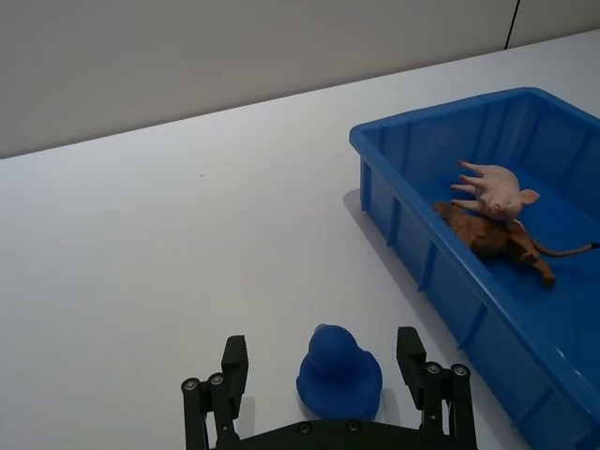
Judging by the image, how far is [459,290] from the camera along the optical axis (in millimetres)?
202

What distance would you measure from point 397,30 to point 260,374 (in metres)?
0.47

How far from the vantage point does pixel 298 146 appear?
398 mm

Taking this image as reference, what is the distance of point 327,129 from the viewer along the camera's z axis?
421mm

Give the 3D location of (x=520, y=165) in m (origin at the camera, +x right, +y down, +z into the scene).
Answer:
(0.203, -0.050, 0.339)

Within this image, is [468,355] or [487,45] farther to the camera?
[487,45]

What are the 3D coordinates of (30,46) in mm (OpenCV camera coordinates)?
(-276, -176, 372)

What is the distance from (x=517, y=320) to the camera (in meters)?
0.16

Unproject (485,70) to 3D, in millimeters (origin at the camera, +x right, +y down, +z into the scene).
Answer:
(257, -209, 513)

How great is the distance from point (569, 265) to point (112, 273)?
337mm

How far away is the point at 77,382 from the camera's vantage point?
0.23m

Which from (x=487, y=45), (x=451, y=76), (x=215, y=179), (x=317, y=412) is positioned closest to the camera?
(x=317, y=412)

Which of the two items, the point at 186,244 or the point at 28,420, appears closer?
the point at 28,420

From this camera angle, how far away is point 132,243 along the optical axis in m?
0.31

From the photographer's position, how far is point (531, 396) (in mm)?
168

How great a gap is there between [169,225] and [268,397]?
0.571ft

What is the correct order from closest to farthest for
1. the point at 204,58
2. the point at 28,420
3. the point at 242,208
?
1. the point at 28,420
2. the point at 242,208
3. the point at 204,58

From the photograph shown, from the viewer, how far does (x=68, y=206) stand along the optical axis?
344 mm

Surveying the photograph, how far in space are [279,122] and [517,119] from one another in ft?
0.81

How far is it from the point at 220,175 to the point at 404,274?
20.2cm

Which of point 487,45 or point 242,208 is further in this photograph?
point 487,45

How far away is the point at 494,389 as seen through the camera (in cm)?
19.9

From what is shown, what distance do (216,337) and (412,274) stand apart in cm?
14.3
